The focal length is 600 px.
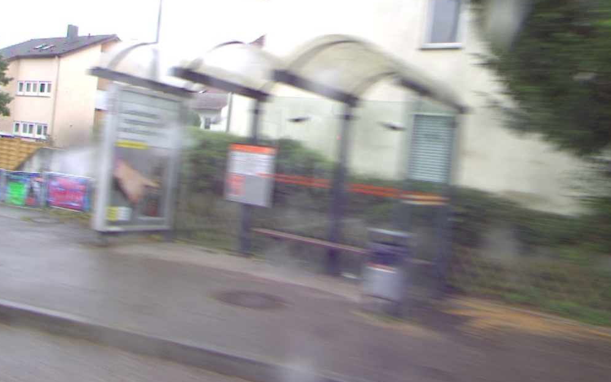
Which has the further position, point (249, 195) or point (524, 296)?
point (249, 195)

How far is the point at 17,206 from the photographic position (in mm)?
12416

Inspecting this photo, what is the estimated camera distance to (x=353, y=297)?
692 cm

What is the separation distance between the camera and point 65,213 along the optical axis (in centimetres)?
1141

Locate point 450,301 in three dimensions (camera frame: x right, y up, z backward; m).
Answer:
(1.73, -1.28, -7.22)

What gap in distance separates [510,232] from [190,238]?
16.6 feet

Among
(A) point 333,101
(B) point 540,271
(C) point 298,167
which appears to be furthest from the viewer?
(C) point 298,167

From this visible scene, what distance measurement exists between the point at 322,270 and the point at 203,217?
257cm

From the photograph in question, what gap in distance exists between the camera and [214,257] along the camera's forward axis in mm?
8682

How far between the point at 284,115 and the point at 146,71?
22.1 feet

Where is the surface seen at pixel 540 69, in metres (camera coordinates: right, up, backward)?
(2.55, 1.27, -6.56)

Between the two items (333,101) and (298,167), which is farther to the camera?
(298,167)

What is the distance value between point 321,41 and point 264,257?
12.0 feet

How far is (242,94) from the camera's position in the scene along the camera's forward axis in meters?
8.34

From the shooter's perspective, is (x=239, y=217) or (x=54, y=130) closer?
(x=239, y=217)

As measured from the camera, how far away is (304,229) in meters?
8.75

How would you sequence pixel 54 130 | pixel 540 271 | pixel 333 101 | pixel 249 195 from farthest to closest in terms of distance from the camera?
pixel 54 130 → pixel 249 195 → pixel 333 101 → pixel 540 271

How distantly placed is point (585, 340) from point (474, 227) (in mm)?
1961

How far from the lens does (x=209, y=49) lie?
23.8ft

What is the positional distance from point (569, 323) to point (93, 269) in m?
5.40

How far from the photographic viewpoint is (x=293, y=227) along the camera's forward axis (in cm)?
887

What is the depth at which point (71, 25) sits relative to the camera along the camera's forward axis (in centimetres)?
4311

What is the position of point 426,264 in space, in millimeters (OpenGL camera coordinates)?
(1531, -895, -7628)
